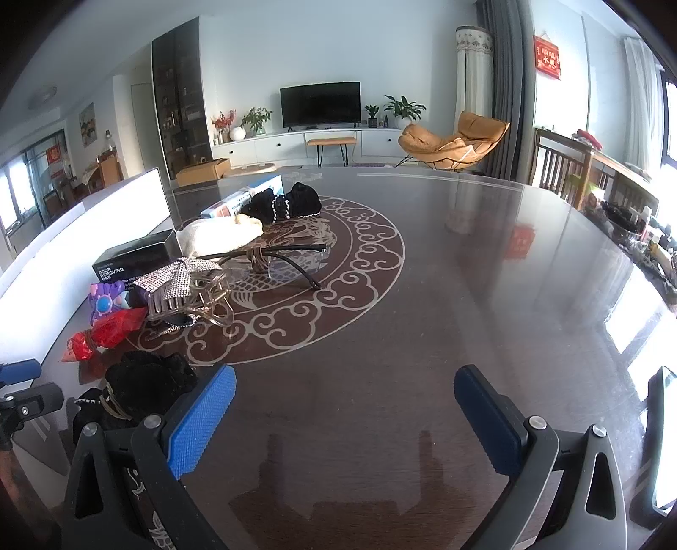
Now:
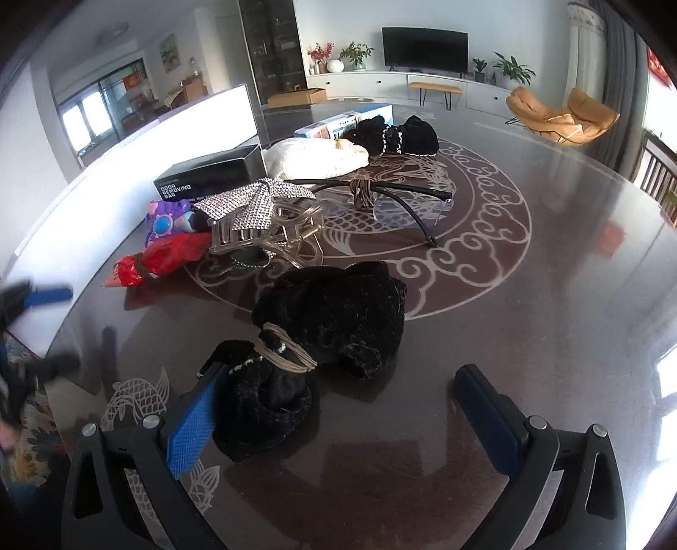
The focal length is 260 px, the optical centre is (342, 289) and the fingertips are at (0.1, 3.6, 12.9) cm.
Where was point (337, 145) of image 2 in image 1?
[236, 221]
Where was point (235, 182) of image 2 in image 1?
[158, 262]
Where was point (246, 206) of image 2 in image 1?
[170, 281]
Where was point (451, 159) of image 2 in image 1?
[333, 214]
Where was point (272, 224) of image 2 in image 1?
[191, 293]
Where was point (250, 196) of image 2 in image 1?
[172, 273]
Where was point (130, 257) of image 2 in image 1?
[80, 333]
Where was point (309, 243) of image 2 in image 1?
[221, 304]
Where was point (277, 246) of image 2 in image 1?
[197, 310]
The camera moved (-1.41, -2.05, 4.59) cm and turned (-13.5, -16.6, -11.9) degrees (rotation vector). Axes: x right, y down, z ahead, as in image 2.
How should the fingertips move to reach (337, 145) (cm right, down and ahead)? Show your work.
Same point in image 1: (236, 221)
Lens distortion: too large to triangulate
Depth by eye ≈ 23.8 cm
Right of the camera ≈ -0.6 cm
Down from the camera ≈ -14.9 cm
Offset = (right, down, depth) - fingertips = (-0.6, -14.9, 23.8) - (0.1, 3.6, 12.9) = (-0.7, -18.5, 10.9) cm
Between the fingers? no
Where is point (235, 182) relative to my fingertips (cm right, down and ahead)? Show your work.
Same point in image 1: (158, 262)
Lens distortion: too large to triangulate
Depth by eye ≈ 18.2 cm
Right of the camera ≈ -8.6 cm
Down from the camera ≈ -8.6 cm
Offset = (right, down, depth) - fingertips = (-8.6, -8.6, 18.2) - (0.1, 3.6, 12.9) = (-8.7, -12.2, 5.3) cm
Between the fingers? no
